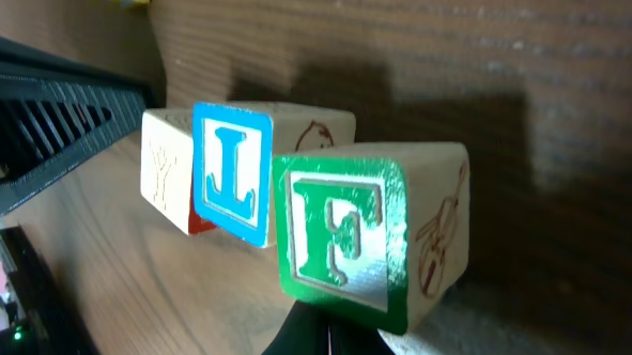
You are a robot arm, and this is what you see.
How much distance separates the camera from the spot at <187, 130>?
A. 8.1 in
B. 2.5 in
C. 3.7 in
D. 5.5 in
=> C
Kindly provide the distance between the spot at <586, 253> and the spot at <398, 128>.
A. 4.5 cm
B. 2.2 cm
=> A
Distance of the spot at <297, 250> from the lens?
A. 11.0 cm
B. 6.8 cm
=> B
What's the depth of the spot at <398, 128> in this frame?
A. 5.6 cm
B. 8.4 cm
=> B
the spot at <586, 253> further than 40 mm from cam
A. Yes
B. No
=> A
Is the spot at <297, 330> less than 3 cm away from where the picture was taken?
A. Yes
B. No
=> B
